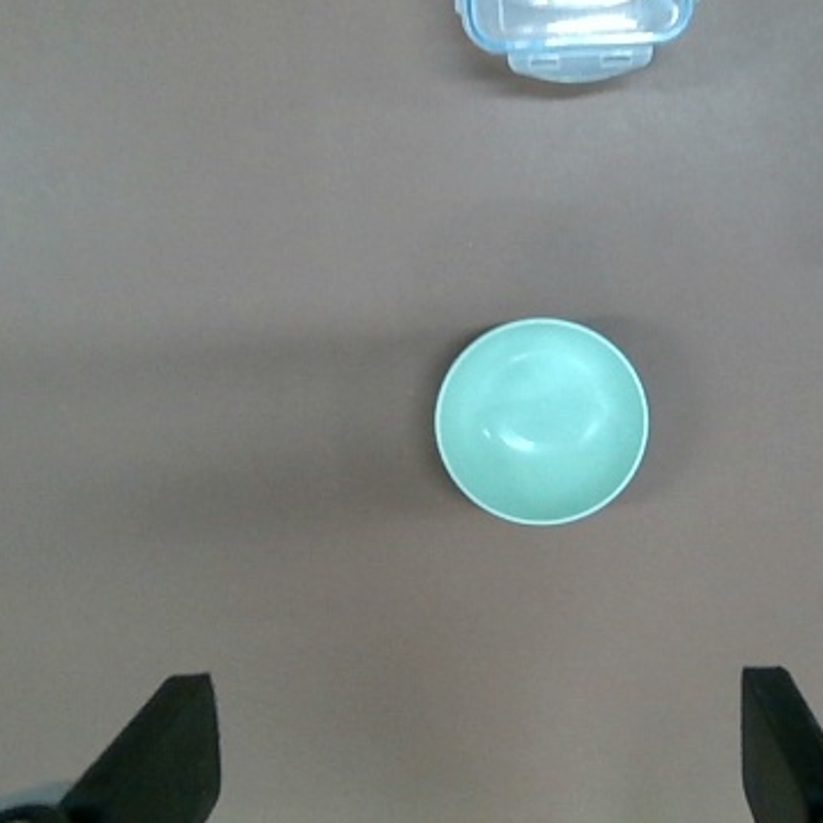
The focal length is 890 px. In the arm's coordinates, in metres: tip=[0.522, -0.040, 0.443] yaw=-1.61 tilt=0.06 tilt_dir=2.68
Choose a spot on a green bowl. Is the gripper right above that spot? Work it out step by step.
Green bowl: at (541, 405)
Where the gripper would land: (531, 342)
Offset right in the picture ≈ 0.006 m
Offset up in the picture ≈ -0.044 m
Picture right, in the arm's axes = (cos(yaw), sin(yaw)) = (cos(-1.61), sin(-1.61)) = (-0.039, -0.999)
Picture up, in the arm's axes = (-sin(yaw), cos(yaw)) = (0.999, -0.039)
Move = offset right · picture right + offset up · picture up = 0.006 · (-0.039, -0.999) + (-0.044) · (0.999, -0.039) = (-0.044, -0.004) m
New position = tip + move = (0.522, -0.040) + (-0.044, -0.004) = (0.478, -0.044) m
Length of the move = √((-0.044)² + (-0.004)²) = 0.044 m
Lined up (within 0.02 m)? 0.044 ≥ 0.02, so no
